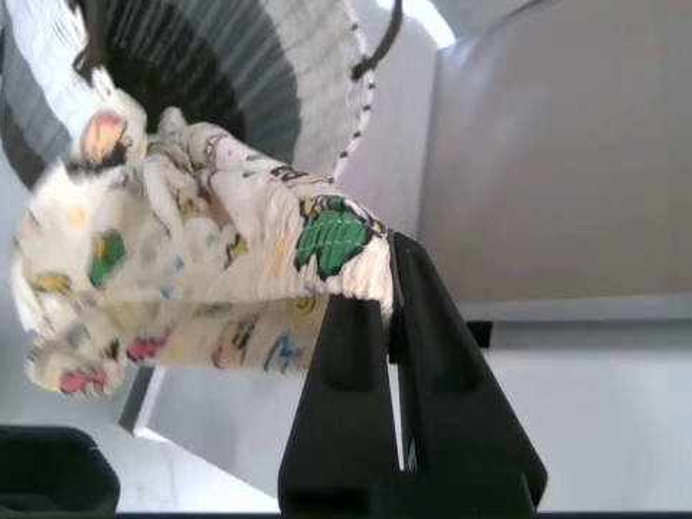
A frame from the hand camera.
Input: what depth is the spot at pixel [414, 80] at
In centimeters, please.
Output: 126.6
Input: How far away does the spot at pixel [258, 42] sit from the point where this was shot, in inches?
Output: 26.1
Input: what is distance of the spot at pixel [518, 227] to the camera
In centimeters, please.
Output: 99.7
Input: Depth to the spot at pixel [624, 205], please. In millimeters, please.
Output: 853
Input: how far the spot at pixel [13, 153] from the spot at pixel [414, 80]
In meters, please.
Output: 0.966
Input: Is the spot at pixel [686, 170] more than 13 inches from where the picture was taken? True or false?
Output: true
